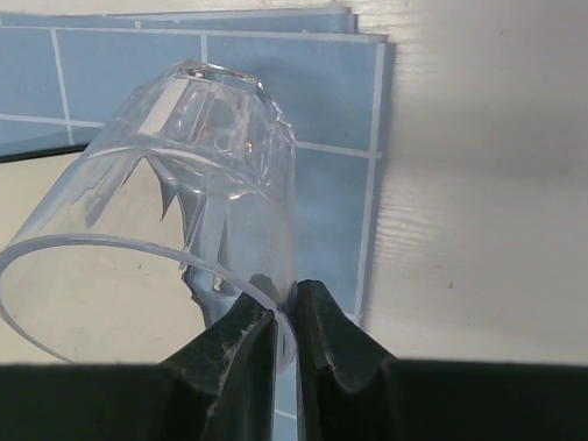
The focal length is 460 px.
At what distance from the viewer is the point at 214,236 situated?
0.119 meters

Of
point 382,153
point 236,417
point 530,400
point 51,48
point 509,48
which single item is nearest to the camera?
point 530,400

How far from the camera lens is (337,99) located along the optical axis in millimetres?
200

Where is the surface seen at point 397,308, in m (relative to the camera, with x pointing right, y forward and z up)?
(0.053, 0.230, -0.045)

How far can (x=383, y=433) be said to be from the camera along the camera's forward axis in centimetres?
3.8

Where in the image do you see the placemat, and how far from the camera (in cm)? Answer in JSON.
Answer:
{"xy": [320, 82], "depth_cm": 19.9}

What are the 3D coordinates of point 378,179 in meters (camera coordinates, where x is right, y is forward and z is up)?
(0.039, 0.208, 0.018)

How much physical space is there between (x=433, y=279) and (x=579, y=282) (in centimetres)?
6.5

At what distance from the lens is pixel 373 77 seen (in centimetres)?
19.2

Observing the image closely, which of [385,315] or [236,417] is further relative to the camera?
[385,315]

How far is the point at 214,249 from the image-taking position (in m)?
0.116

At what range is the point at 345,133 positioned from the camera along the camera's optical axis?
0.670 ft

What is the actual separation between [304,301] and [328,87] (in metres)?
0.114

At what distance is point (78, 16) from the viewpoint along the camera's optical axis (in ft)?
0.722

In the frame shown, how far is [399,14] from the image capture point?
0.596 feet

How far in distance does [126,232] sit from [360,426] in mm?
85

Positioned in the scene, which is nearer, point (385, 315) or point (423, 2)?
point (423, 2)

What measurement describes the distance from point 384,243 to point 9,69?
21.7cm

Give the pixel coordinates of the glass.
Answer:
(158, 186)
